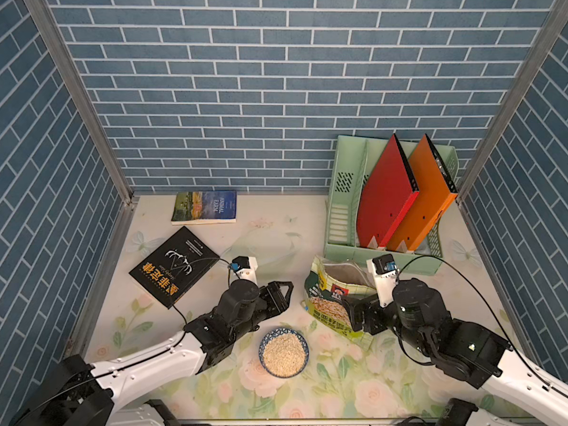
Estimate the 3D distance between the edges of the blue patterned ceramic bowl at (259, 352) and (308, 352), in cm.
11.7
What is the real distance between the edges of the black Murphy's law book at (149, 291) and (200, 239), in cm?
20.4
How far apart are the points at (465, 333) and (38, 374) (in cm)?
91.3
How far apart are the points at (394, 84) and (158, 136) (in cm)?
71.1
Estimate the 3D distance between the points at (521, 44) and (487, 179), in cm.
39.9
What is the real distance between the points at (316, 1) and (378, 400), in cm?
93.1
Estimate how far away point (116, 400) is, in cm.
44.6
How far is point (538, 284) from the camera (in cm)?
90.6
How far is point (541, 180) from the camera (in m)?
0.892
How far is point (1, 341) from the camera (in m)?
0.703
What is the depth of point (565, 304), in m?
0.821
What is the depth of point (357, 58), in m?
0.905
